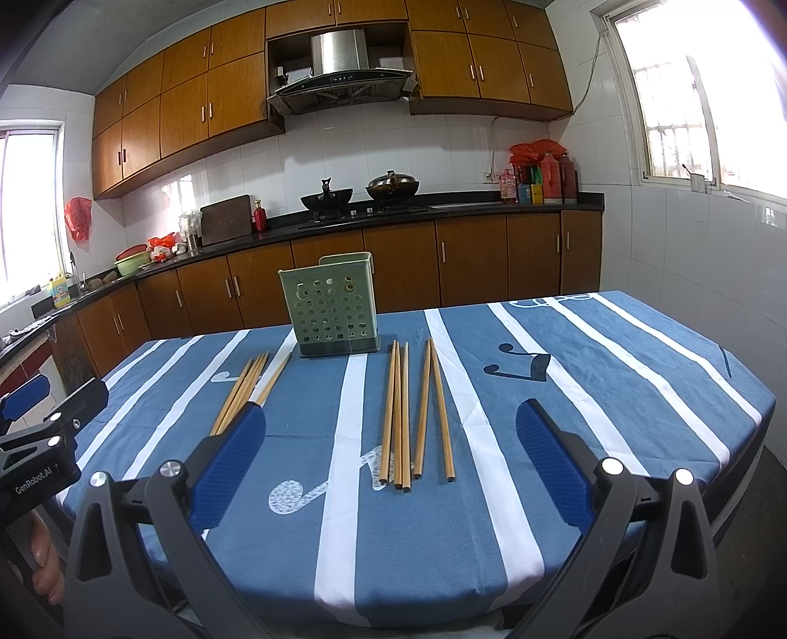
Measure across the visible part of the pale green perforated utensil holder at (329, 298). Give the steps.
Actual size: about 12.7 cm
Edges: (288, 310), (373, 301)
Size in the image = sqrt((373 - 288)^2 + (310 - 301)^2) = 85 px
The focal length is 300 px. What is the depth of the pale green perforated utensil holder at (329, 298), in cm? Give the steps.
Depth = focal length * actual size / size in the image = 300 * 12.7 / 85 = 44.8 cm
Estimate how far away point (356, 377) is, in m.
0.393
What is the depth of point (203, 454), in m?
0.071
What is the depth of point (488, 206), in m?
1.635
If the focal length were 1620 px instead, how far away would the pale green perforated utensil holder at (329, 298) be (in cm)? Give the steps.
Depth = focal length * actual size / size in the image = 1620 * 12.7 / 85 = 242.0 cm
